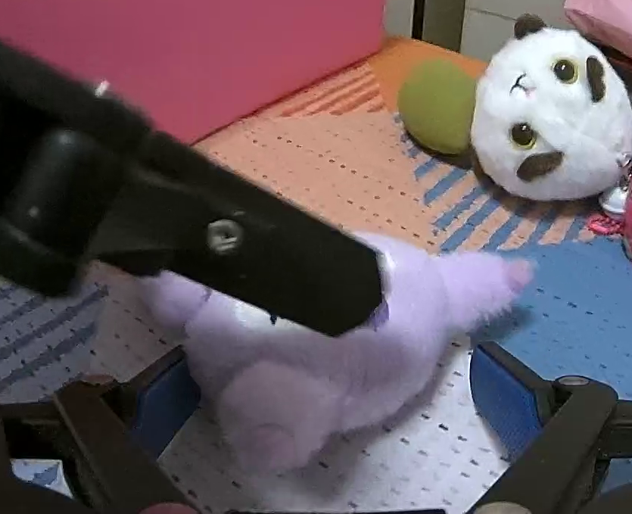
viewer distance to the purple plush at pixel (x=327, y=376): 13 cm
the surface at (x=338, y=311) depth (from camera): 10 cm
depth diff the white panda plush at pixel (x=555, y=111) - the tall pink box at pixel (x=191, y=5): -3 cm
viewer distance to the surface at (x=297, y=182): 25 cm
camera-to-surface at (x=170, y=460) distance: 15 cm
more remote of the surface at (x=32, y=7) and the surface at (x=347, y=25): The surface at (x=347, y=25)
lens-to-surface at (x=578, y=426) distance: 8 cm
